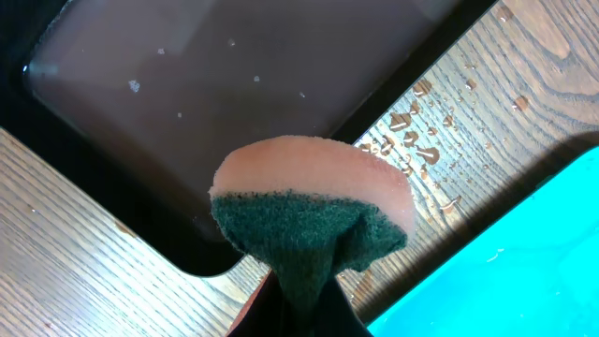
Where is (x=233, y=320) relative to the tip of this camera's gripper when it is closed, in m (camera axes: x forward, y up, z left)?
(0.140, -0.084, 0.051)

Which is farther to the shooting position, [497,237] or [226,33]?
[497,237]

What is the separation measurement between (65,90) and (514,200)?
1.036 ft

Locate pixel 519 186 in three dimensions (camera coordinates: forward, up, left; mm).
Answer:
(216, -12, -157)

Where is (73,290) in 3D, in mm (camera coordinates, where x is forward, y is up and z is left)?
(229, -92, 173)

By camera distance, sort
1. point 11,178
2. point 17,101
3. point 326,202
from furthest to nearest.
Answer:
point 11,178 > point 17,101 > point 326,202

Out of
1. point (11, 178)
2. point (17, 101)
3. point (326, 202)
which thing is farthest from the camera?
point (11, 178)

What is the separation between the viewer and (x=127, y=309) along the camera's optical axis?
233 mm

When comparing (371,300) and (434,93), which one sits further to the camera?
(371,300)

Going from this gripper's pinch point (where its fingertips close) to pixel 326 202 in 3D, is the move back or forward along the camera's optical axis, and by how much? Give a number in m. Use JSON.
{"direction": "back", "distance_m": 0.031}

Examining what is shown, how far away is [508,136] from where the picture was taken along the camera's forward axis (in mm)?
209

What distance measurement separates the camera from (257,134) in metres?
0.20

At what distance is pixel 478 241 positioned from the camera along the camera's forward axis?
0.22m

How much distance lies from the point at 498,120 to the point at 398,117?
0.228ft

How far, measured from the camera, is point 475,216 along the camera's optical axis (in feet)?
0.72

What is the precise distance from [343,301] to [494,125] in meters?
0.20

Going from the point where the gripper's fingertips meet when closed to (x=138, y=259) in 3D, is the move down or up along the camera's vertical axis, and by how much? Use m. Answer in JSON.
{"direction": "down", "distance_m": 0.033}

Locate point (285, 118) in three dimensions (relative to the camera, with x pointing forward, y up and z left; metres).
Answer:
(0.201, 0.034, 0.010)

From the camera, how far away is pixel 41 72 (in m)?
0.19

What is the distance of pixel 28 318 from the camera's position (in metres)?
0.23

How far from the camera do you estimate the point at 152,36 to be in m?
0.19

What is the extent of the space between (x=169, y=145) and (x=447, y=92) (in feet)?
0.62

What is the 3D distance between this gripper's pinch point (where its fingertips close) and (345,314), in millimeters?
35

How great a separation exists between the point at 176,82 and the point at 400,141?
153 mm

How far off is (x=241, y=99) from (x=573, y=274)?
0.909 ft

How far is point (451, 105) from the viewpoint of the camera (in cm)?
20.4
